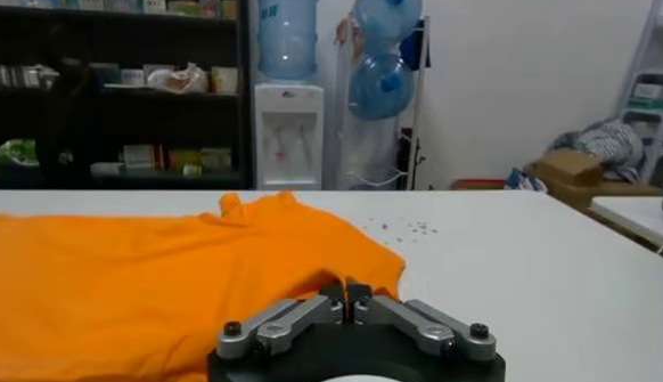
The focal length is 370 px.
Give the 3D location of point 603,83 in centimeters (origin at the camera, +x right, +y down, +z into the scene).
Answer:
(154.6, -60.9, 214.6)

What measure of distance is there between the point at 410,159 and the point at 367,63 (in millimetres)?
493

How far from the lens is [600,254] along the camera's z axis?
1.562 feet

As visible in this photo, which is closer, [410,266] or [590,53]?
[410,266]

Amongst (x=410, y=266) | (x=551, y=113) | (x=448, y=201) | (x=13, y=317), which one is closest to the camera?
(x=13, y=317)

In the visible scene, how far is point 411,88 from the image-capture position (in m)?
1.583

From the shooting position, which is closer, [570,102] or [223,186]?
[223,186]

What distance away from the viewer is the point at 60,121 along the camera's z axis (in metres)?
1.161

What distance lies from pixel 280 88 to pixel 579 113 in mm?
1768

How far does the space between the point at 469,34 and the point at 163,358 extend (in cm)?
211.8

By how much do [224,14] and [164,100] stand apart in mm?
514

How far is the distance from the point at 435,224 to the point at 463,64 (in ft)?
5.677

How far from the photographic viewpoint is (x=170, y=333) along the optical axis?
30.2cm

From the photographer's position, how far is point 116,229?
476 millimetres

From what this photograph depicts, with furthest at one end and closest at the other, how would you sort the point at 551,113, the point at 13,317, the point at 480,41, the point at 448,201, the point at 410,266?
1. the point at 551,113
2. the point at 480,41
3. the point at 448,201
4. the point at 410,266
5. the point at 13,317

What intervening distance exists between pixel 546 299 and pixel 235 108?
69.06 inches

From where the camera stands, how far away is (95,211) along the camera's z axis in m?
0.544

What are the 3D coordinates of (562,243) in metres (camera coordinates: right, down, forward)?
(0.309, 0.070, 0.500)

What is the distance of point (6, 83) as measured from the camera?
154.4 centimetres

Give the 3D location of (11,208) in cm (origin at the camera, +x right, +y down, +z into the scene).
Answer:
(-47.5, 2.5, 54.1)

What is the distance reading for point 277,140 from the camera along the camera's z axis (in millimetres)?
1666

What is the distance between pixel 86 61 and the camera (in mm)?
1738

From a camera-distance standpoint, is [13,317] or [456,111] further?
[456,111]
